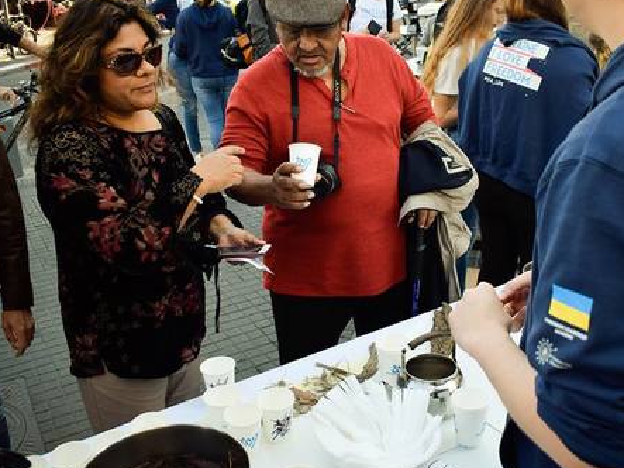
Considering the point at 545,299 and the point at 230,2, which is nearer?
the point at 545,299

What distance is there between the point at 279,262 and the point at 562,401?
1816mm

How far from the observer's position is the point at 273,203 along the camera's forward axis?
7.60 ft

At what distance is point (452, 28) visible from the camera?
393 centimetres

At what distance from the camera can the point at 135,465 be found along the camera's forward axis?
54.3 inches

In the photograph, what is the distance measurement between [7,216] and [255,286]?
2478 mm

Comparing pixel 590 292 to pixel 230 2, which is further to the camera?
pixel 230 2

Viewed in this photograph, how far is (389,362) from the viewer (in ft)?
6.47

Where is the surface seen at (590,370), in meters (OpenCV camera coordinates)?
(0.34, 0.17, 0.80)

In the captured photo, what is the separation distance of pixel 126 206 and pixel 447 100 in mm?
2595

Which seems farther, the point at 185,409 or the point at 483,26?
the point at 483,26

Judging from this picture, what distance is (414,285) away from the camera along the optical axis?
2609 mm

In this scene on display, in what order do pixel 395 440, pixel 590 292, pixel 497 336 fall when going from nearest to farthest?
pixel 590 292
pixel 497 336
pixel 395 440

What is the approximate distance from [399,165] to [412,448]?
4.20 feet

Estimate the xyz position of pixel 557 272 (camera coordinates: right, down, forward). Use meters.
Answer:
(0.31, 0.05, 0.82)

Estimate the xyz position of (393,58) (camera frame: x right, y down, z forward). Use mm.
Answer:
(325, -696, 2634)

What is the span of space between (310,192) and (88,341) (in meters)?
0.85

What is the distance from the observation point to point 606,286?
2.52 ft

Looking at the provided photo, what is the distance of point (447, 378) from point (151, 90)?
4.18 ft

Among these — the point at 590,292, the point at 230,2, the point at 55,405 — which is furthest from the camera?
the point at 230,2

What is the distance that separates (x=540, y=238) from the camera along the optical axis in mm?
918

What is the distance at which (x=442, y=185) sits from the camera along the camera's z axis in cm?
252

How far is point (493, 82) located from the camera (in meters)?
3.20
